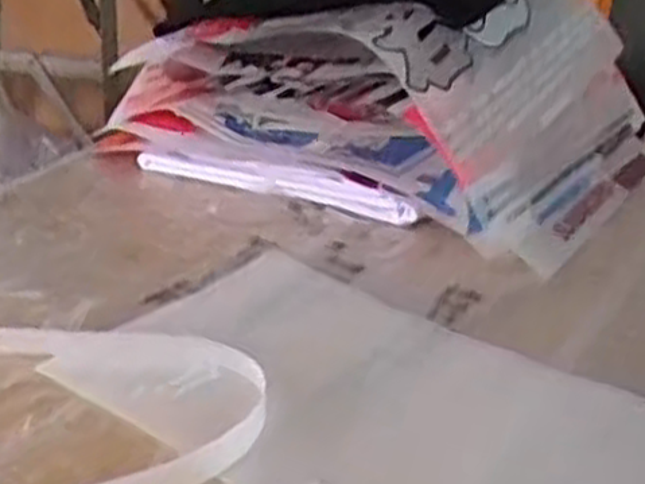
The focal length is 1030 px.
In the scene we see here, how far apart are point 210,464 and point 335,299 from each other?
191 millimetres

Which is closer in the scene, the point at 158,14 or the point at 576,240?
the point at 576,240

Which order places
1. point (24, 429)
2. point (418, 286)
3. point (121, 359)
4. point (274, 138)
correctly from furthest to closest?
point (274, 138) → point (418, 286) → point (121, 359) → point (24, 429)

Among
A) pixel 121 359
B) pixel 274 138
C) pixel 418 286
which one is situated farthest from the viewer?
pixel 274 138

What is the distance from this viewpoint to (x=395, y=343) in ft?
1.960

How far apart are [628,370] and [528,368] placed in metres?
0.100

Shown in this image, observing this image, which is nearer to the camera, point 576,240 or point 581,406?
point 581,406

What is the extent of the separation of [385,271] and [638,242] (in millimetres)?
187

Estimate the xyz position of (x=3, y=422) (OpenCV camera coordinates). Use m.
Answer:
(-0.161, 0.091, 0.520)

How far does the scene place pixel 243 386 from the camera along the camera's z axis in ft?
1.793

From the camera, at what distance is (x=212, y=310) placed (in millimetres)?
619

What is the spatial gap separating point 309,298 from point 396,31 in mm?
190

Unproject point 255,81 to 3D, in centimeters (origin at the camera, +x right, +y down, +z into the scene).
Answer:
(-5.1, -12.1, 77.5)

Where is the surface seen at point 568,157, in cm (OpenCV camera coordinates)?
(18.3, -6.3, 76.0)

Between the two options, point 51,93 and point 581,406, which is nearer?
point 581,406

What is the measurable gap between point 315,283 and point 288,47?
19.8cm

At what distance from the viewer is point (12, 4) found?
1.634 metres

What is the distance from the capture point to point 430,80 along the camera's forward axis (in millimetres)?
687

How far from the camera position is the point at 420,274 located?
0.671 m

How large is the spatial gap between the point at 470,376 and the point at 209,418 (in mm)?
144

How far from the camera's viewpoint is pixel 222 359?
560 millimetres

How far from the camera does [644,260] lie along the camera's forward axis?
0.697 m

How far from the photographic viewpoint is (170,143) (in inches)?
32.68
